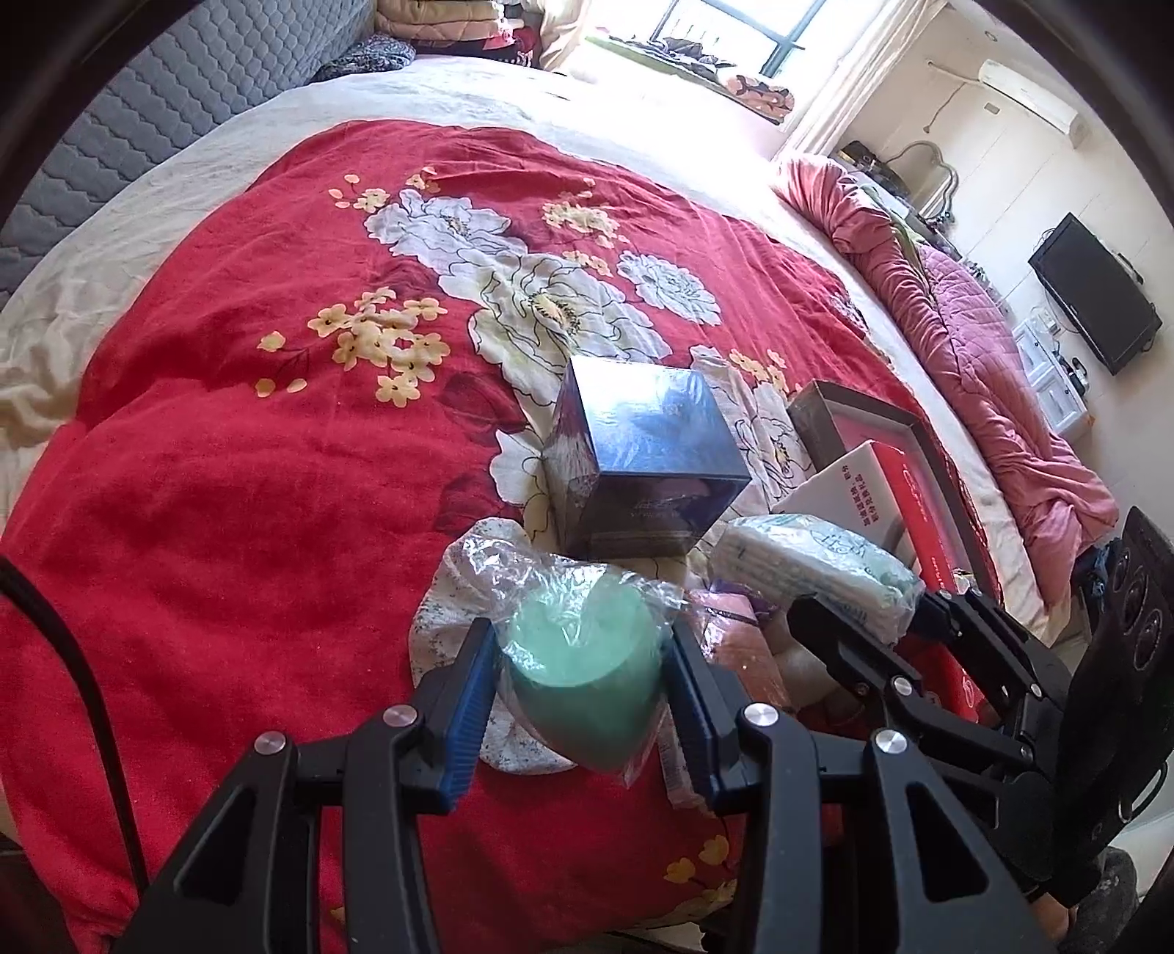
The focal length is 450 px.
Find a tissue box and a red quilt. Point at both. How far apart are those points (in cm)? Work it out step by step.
Tissue box: at (642, 459), depth: about 17.9 cm
Red quilt: at (307, 405), depth: about 19.6 cm
Offset across the image: about 16.8 cm
Depth offset = 19.6 - 17.9 = 1.7 cm
Total distance = sqrt(offset across the image^2 + depth offset^2) = sqrt(16.8^2 + 1.7^2) = 16.9 cm
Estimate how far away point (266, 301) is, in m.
0.206
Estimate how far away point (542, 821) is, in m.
0.150
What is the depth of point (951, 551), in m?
0.368
